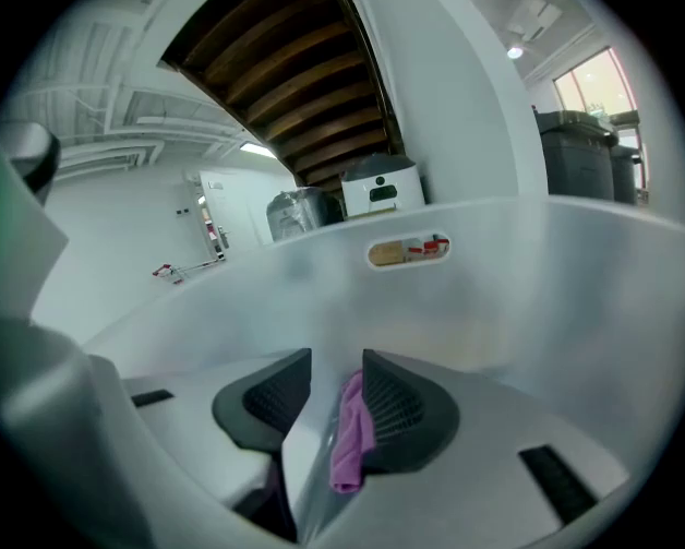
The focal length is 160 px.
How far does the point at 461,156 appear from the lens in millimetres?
429

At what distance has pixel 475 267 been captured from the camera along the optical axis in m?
0.135

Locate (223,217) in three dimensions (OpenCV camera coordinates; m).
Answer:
(-1.783, -0.840, 2.049)

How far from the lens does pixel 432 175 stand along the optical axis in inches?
33.88

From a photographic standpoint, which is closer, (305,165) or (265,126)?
(265,126)

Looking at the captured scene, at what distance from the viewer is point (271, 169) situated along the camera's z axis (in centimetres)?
324.2

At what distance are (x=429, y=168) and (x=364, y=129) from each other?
1022 millimetres

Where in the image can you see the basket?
(451, 300)

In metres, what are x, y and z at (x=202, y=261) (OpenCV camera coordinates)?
(-1.926, -0.168, 1.843)

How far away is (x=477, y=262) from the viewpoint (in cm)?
13.3

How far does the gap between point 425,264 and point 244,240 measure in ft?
9.658

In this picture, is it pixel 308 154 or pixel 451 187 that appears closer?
pixel 451 187

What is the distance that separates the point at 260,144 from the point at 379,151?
1.922 m

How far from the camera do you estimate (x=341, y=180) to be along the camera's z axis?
1047mm

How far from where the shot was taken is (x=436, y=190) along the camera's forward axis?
2.815 ft

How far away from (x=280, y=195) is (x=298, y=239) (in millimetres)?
1294

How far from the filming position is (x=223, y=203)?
6.716ft

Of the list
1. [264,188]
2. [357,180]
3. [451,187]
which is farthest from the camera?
[264,188]
